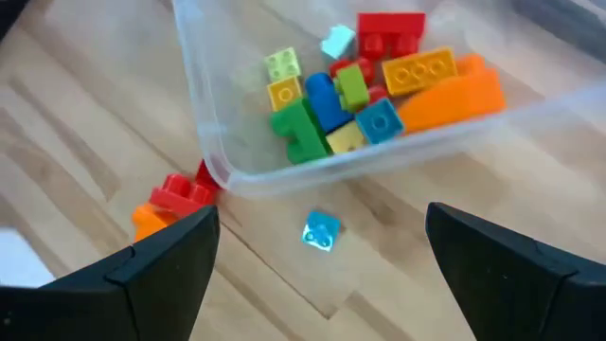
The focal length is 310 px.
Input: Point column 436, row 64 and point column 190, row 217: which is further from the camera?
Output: Point column 436, row 64
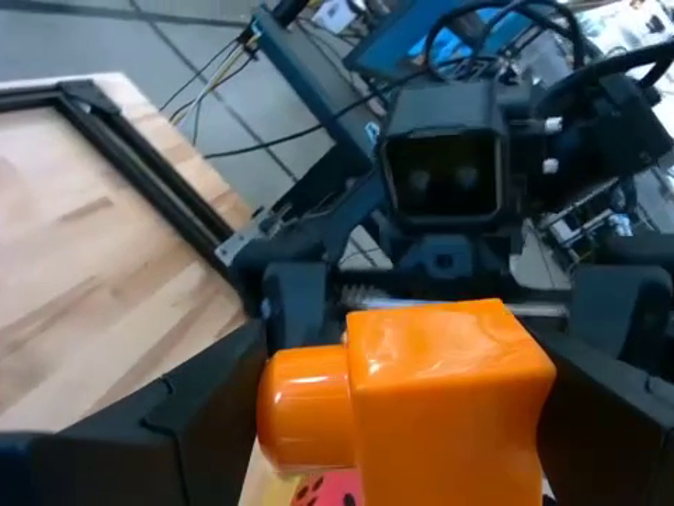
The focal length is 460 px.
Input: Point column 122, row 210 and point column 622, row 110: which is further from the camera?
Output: Point column 122, row 210
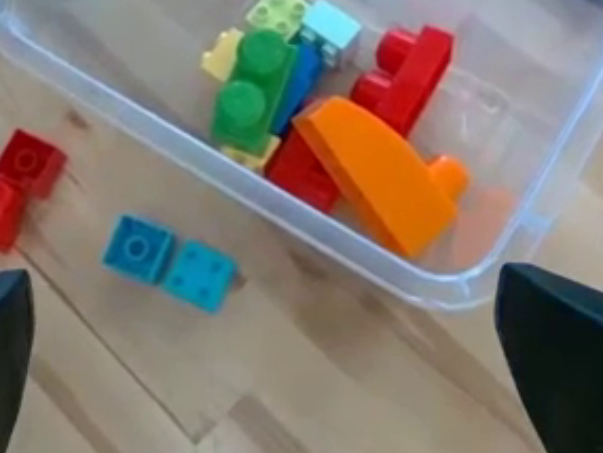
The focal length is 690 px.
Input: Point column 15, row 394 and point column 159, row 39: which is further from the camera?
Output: Point column 159, row 39
